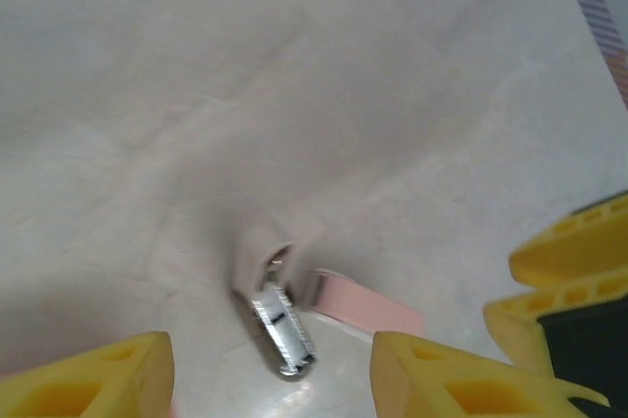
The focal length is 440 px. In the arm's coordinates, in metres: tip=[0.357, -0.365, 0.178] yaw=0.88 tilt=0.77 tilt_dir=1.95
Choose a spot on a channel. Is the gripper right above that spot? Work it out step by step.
Channel: at (285, 330)
Where the gripper would land: (145, 311)
Gap right in the picture ≈ 0.072 m
Gap up in the picture ≈ -0.012 m
Picture right, in the arm's axes = (cos(yaw), sin(yaw)) = (cos(0.88), sin(0.88)) = (0.637, 0.771)
Picture up, in the arm's axes = (-sin(yaw), cos(yaw)) = (-0.771, 0.637)
Move = gap right × picture right + gap up × picture up = 0.072 × (0.637, 0.771) + (-0.012) × (-0.771, 0.637) = (0.055, 0.048) m
Goal = tip + move = (0.357, -0.365) + (0.055, 0.048) = (0.412, -0.317) m
Length of the move = √(0.055² + 0.048²) = 0.073 m
Lined up (within 0.02 m)? 0.073 ≥ 0.02, so no
